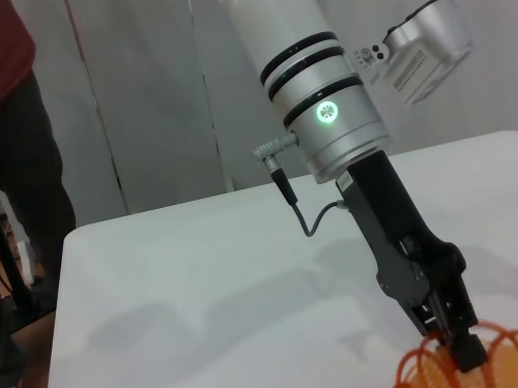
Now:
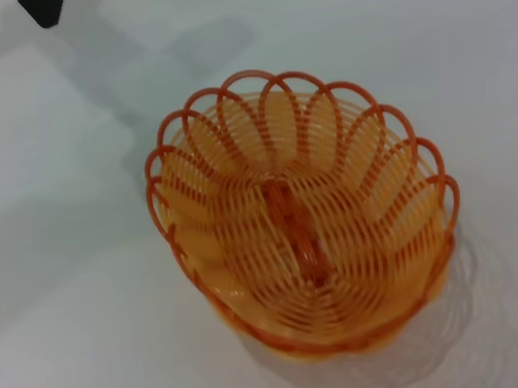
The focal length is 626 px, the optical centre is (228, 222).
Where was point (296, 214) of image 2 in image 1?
out of view
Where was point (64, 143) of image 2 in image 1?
[289, 371]
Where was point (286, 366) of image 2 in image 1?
out of view
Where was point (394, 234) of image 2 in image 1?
out of view
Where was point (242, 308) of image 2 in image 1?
out of view
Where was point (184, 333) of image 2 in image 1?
out of view
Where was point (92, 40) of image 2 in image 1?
[315, 277]
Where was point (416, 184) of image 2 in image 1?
out of view
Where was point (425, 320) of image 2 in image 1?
out of view
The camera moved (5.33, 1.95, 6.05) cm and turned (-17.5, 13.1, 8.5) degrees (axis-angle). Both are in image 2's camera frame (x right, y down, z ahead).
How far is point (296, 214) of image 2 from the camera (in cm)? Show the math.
In image 1: out of view, so can't triangulate
Depth by eye ≈ 33.8 cm
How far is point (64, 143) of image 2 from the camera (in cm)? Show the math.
In image 1: (289, 371)
Lens distortion: small
With the camera's turn undone = (289, 371) rotated by (17.5, -13.1, -8.5) degrees = (152, 177)
Disparity in x = 152 − 64 = 88 px
Pixels from centre = 152 − 228 = -76 px
Depth = (focal length × move right − pixels from centre × move ahead) ÷ disparity = (626 × 5.33 − (-76) × 6.05) ÷ 88 = (3336.58 − (-459.8)) ÷ 88 = 3796.38 ÷ 88 = 43.1 cm
